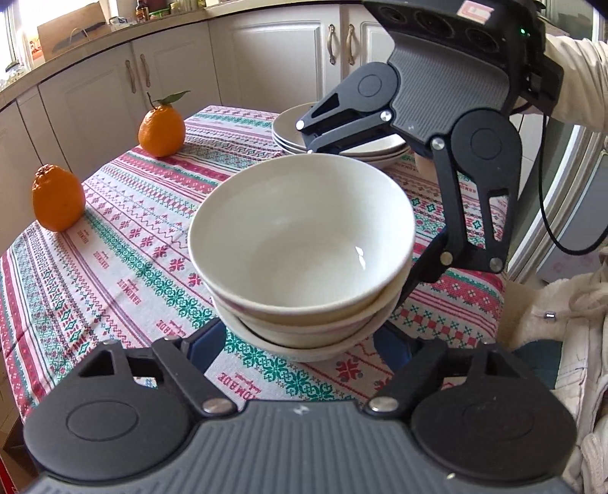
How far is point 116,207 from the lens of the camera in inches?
12.27

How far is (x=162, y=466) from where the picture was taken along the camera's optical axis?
0.035 m

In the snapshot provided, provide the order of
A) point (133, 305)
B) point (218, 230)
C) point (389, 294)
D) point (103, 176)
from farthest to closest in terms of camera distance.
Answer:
point (103, 176), point (133, 305), point (218, 230), point (389, 294)

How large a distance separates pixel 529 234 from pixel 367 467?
774 mm

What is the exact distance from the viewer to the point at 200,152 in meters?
0.390

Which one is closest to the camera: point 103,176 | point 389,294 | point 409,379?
point 409,379

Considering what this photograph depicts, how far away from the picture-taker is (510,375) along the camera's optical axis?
0.068 meters

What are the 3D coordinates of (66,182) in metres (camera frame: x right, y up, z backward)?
(-0.305, 0.094, -0.264)

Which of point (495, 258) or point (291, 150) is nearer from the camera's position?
point (495, 258)

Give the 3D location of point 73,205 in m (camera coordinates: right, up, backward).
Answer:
(-0.300, 0.066, -0.280)

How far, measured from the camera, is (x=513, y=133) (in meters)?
0.106

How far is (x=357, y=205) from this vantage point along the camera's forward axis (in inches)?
6.27

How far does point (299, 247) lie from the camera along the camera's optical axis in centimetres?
17.1

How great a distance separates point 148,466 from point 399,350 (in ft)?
0.337

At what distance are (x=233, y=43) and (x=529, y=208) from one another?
4.159 ft

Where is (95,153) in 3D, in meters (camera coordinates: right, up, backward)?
(-0.758, 0.377, -0.791)

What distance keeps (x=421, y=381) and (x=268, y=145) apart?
38.3 centimetres

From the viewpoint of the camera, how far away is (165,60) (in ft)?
2.727

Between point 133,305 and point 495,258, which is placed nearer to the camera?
point 495,258

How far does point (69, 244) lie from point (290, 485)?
377mm

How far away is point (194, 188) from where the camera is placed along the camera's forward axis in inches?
12.66

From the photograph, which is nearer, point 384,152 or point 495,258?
point 495,258

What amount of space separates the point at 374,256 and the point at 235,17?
3.880 ft
